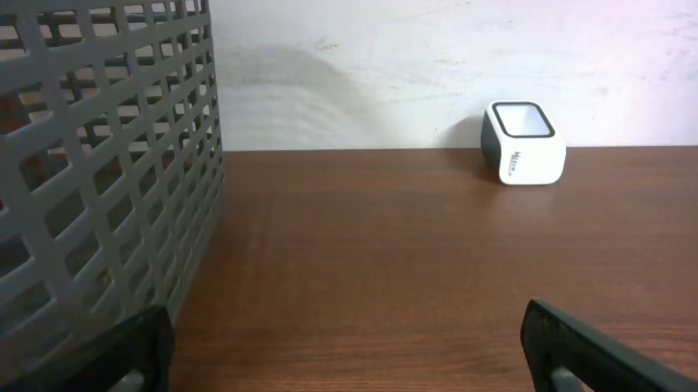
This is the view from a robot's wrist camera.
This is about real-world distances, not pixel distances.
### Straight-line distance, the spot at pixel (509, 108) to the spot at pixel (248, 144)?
442 millimetres

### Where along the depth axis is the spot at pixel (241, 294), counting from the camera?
338 millimetres

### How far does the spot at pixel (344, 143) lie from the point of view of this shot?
633 millimetres

